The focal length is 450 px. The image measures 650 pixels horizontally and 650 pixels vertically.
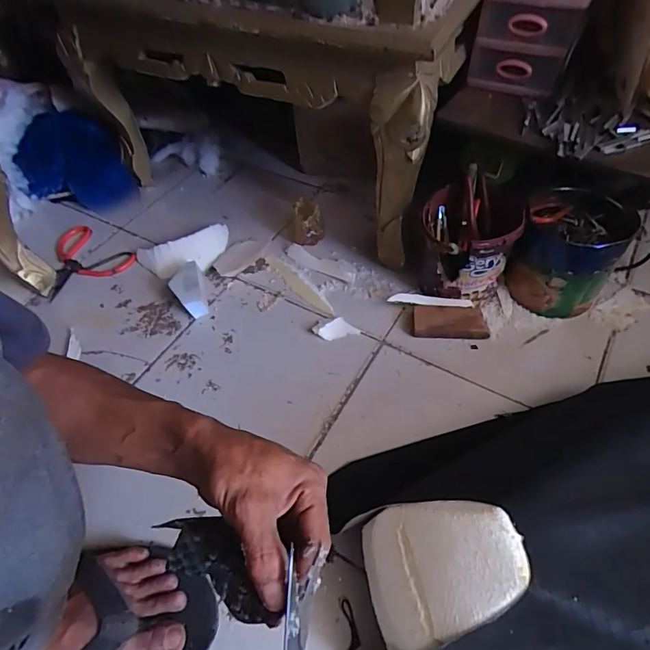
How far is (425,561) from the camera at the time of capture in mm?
409

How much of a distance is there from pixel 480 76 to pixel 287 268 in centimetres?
41.5

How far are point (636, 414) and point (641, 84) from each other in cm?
41.1

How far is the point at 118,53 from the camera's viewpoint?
67.6 cm

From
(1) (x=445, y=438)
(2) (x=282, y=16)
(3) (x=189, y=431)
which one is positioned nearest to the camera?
(3) (x=189, y=431)

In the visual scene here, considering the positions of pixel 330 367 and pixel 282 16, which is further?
pixel 330 367

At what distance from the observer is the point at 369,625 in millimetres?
479

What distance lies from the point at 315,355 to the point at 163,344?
0.25 metres

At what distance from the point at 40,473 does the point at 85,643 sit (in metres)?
0.28

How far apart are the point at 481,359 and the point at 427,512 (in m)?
0.31

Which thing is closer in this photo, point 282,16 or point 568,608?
point 568,608

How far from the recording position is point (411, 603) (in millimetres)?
405

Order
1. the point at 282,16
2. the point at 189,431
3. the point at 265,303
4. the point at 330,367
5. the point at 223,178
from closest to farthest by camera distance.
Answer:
1. the point at 189,431
2. the point at 282,16
3. the point at 330,367
4. the point at 265,303
5. the point at 223,178

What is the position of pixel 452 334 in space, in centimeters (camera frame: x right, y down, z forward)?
(19.4, 1.5, 68.5)

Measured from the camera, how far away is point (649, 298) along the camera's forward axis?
0.72 meters

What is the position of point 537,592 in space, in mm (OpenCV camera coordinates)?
(171, 216, 362)

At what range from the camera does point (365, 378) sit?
660 millimetres

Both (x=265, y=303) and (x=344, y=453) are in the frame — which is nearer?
(x=344, y=453)

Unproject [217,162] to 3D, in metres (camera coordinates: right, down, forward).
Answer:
(-0.227, -0.342, 0.947)

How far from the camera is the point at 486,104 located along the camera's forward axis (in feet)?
2.11

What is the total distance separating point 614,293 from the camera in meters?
0.73

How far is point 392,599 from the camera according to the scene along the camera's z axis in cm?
41.9

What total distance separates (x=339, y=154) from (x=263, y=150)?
199 mm
